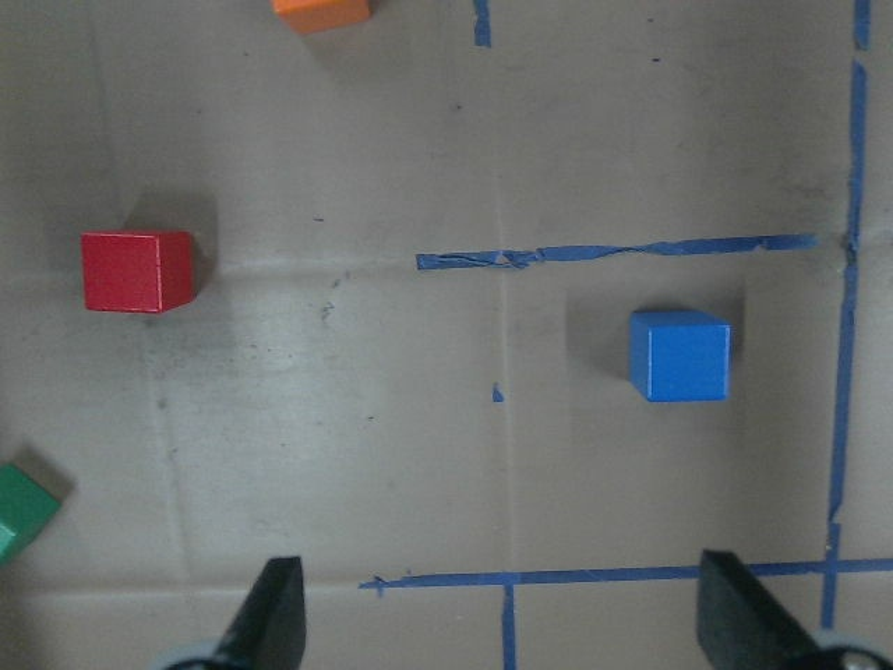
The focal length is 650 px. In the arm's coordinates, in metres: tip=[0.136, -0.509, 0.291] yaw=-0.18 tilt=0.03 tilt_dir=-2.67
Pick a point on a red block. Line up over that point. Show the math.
Red block: at (137, 271)
Spot straight below the gripper: (479, 362)
Gap right in the image ~ -0.209 m
Gap up in the image ~ 0.069 m
Image right, in the arm's axes = (cos(yaw), sin(yaw)) = (cos(-0.18), sin(-0.18)) = (0.984, -0.179)
Image up, in the arm's axes = (-sin(yaw), cos(yaw)) = (0.179, 0.984)
Move = gap right * image right + gap up * image up = -0.209 * (0.984, -0.179) + 0.069 * (0.179, 0.984) = (-0.193, 0.105) m
Goal = tip + move = (0.136, -0.509) + (-0.193, 0.105) = (-0.057, -0.404) m
Length of the move = sqrt((-0.193)**2 + 0.105**2) = 0.220 m
Lined up before the move (within 0.02 m)? 0.220 >= 0.02, so no
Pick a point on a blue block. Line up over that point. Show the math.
Blue block: at (680, 349)
Spot straight below the gripper: (479, 362)
Gap right in the image ~ 0.121 m
Gap up in the image ~ 0.015 m
Image right, in the arm's axes = (cos(yaw), sin(yaw)) = (cos(-0.18), sin(-0.18)) = (0.984, -0.179)
Image up, in the arm's axes = (-sin(yaw), cos(yaw)) = (0.179, 0.984)
Move = gap right * image right + gap up * image up = 0.121 * (0.984, -0.179) + 0.015 * (0.179, 0.984) = (0.122, -0.007) m
Goal = tip + move = (0.136, -0.509) + (0.122, -0.007) = (0.258, -0.516) m
Length of the move = sqrt(0.122**2 + (-0.007)**2) = 0.122 m
Lined up before the move (within 0.02 m)? 0.122 >= 0.02, so no
